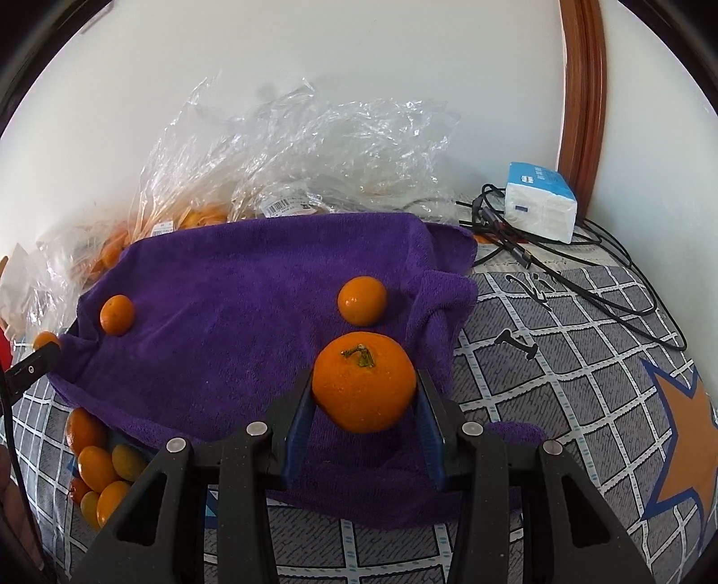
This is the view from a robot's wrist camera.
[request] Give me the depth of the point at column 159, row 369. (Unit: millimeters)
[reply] Roughly 158 mm from the viewpoint.
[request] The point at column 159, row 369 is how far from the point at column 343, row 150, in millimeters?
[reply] 282 mm
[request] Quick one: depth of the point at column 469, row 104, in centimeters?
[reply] 29.7 cm, roughly.
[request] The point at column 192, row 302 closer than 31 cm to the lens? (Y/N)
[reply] Y
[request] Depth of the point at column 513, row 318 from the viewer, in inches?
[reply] The camera is 6.8 in from the point at column 513, row 318.
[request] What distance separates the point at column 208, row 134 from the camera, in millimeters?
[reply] Estimated at 259 mm.
